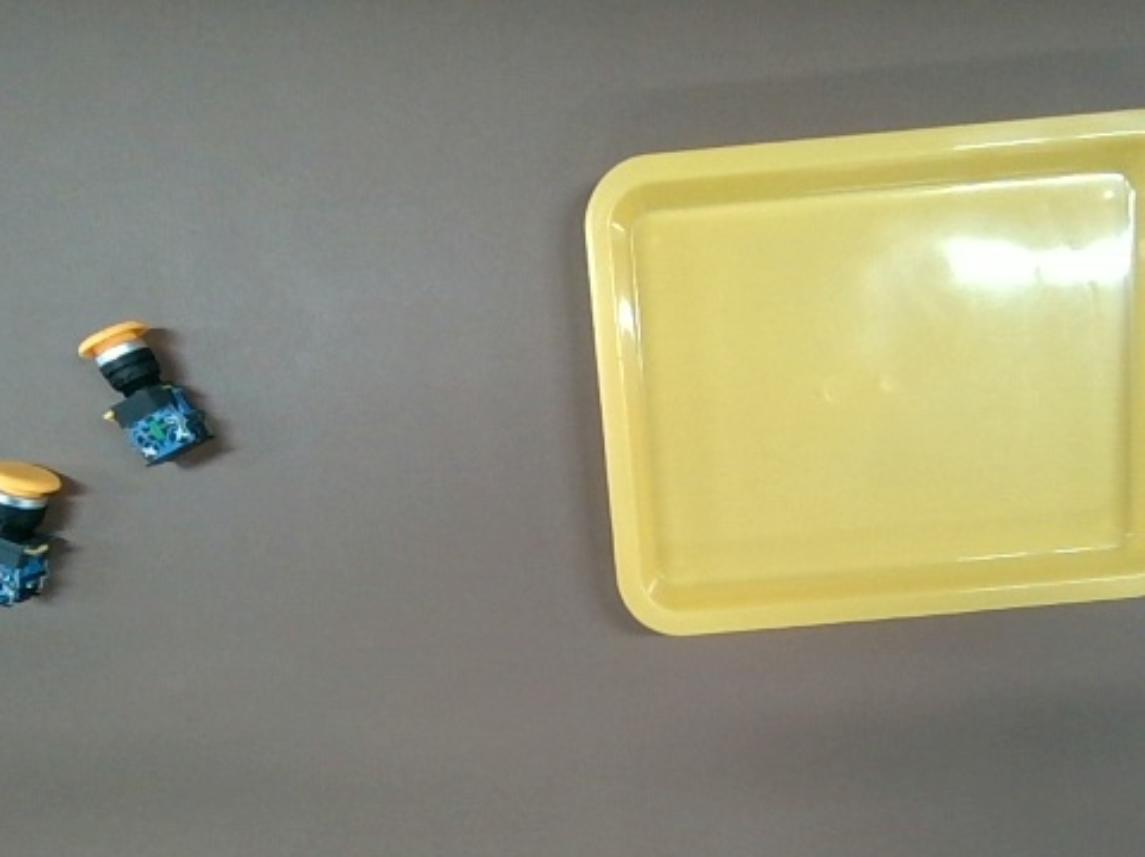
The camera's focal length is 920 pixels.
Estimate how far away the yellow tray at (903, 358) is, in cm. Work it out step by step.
Real size ≈ 26.5 cm
Edge pixels: (889, 135), (931, 611)
Apparent size = √((931 − 889)² + (611 − 135)²) = 478 px
Depth = focal length × real size ÷ apparent size = 920 × 26.5 ÷ 478 = 51.0 cm
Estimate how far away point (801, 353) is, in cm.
53.4
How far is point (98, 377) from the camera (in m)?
0.542
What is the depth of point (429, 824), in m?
0.587
